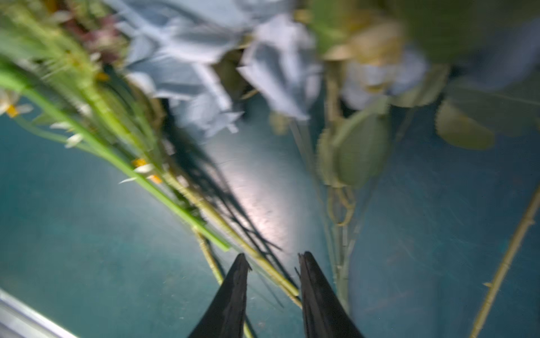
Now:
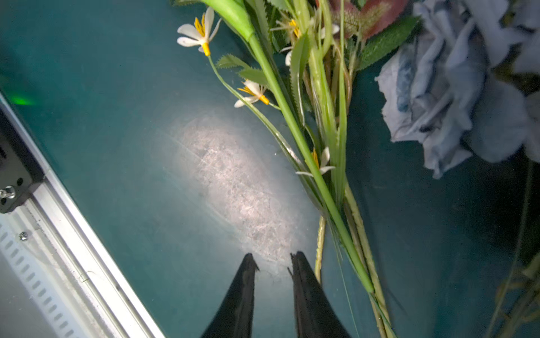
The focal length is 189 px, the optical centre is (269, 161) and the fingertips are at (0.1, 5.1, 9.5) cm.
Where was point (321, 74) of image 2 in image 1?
[102, 94]
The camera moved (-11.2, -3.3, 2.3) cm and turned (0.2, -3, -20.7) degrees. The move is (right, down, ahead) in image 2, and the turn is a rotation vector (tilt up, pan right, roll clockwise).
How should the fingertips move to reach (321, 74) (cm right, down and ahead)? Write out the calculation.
Same point in image 1: (102, 94)
Lens distortion: small
Without the rotation = (102, 94) rotated by (-0.2, 3, 20.7) degrees = (151, 47)
Disparity in x = 151 - 321 = -170 px
Pixels from centre = 151 - 269 = -118 px
Depth = (focal length · move right - pixels from centre · move ahead) / disparity = (189 · (-11.2) - (-118) · 2.3) / (-170) = (-2116.8 - (-271.4)) / (-170) = -1845.4 / (-170) = 10.9 cm
Right of the camera ≈ 3.0 cm
Down from the camera ≈ -4.7 cm
From the fingertips = (right, down, depth) - fingertips = (3.0, -4.7, 10.9) - (0.1, 5.1, 9.5) = (2.9, -9.8, 1.4) cm
Between the fingers? no
